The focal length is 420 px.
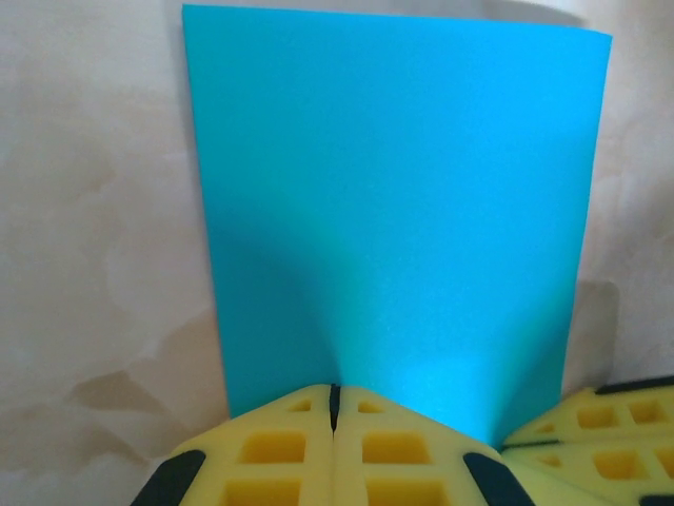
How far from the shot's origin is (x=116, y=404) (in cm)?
7.4

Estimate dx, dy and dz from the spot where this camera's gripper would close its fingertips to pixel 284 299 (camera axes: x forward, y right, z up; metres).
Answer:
(-0.010, -0.010, 0.026)

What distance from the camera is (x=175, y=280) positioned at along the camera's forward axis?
0.242 feet

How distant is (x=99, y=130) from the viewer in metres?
0.065

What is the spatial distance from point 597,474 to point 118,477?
105mm

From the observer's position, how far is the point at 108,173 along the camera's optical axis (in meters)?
0.066

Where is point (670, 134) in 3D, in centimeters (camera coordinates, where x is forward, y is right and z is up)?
(12.2, 10.2, 3.6)

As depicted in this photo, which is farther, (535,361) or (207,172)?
(535,361)

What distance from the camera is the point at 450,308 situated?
0.101 meters

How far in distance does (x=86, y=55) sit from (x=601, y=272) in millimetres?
137

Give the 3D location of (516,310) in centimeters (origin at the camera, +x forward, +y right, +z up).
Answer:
(11.0, 5.0, -1.4)

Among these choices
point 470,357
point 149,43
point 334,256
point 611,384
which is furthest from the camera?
point 611,384

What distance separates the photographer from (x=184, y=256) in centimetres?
7.4

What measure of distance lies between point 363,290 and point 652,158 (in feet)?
0.328

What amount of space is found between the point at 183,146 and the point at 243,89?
0.57 inches

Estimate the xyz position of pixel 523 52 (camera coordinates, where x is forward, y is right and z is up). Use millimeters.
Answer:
(93, 44, 46)

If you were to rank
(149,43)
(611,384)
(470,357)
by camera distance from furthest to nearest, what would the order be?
(611,384) > (470,357) > (149,43)

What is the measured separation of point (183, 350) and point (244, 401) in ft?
0.056

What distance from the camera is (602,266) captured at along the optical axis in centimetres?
12.2

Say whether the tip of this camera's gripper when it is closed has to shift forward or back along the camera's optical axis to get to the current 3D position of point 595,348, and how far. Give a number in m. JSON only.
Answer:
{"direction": "forward", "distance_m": 0.035}

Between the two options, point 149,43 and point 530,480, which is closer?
point 149,43

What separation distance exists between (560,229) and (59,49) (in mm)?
116

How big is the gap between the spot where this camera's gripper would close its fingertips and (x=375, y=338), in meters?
0.018

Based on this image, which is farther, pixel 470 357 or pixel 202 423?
pixel 470 357

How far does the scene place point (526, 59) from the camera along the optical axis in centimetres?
9.4

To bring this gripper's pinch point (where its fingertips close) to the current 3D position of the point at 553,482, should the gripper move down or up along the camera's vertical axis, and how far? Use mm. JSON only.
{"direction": "down", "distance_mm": 21}

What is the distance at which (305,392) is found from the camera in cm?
8.6
